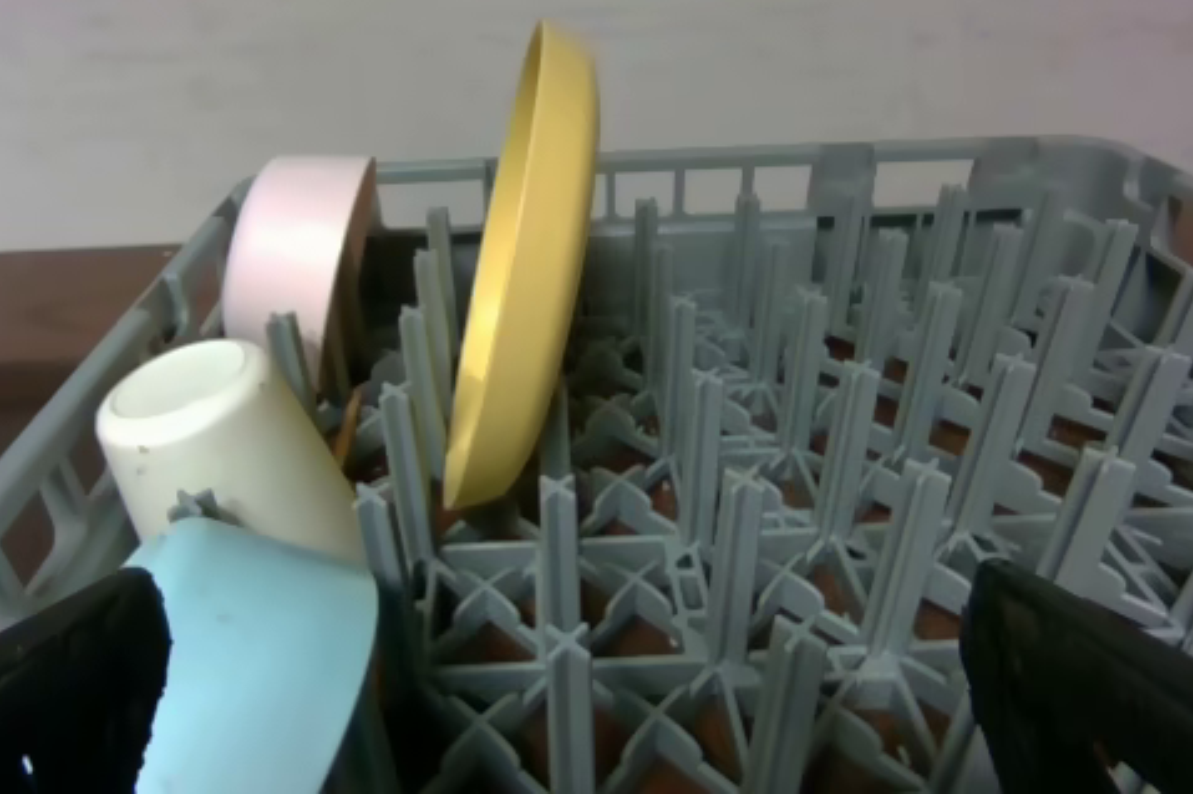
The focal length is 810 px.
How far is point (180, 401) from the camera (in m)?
0.250
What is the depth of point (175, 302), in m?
0.341
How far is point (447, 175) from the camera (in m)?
0.456
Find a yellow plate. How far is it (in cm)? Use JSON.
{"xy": [536, 225], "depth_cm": 22.2}
